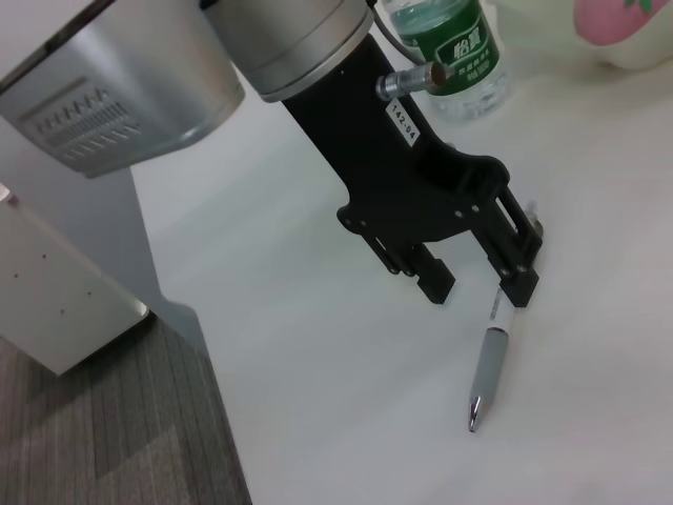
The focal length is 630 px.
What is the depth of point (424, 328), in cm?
36.7
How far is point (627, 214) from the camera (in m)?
0.351
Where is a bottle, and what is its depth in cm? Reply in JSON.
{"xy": [449, 32], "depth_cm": 42.7}
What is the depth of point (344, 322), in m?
0.403
